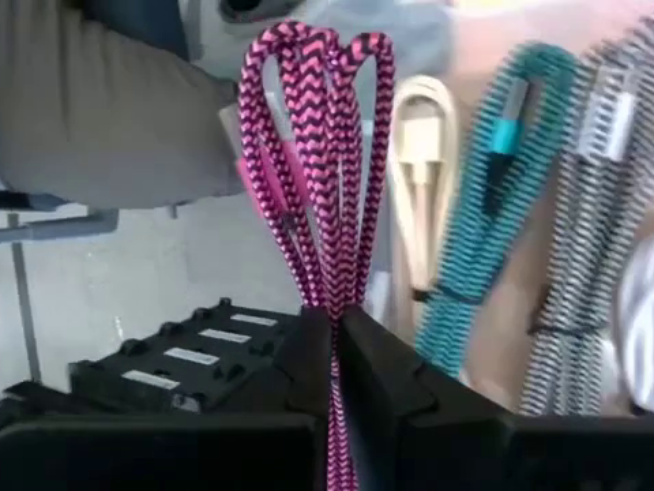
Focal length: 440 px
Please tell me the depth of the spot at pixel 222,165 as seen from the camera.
The depth is 51.0cm.

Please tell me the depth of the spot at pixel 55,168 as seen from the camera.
The depth is 52.9cm.

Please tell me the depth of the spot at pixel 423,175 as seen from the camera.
The depth is 16.0cm.

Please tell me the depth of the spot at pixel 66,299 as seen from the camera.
The depth is 158.6cm.

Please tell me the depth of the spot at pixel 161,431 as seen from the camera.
The depth is 3.3cm.

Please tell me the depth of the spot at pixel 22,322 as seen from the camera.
The depth is 172.3cm.

